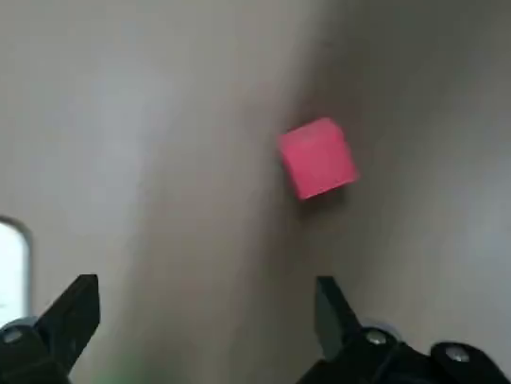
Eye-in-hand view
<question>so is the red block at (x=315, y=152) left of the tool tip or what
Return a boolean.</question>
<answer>false</answer>
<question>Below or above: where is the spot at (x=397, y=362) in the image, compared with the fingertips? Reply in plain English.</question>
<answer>In the image, the spot at (x=397, y=362) is below the fingertips.</answer>
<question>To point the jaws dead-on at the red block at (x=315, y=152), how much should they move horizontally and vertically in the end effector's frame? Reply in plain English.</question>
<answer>The sideways and vertical offset from the gripper's axis to the red block at (x=315, y=152) is 92 mm to the right and 33 mm up.</answer>
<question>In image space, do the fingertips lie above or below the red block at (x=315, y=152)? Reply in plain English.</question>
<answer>The fingertips appear below the red block at (x=315, y=152) in the photo.</answer>
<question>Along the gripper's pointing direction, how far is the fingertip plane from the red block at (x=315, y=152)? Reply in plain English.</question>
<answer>Ignoring sideways offset, the red block at (x=315, y=152) is ahead of the fingertips along the gripper's pointing direction by 217 mm.</answer>
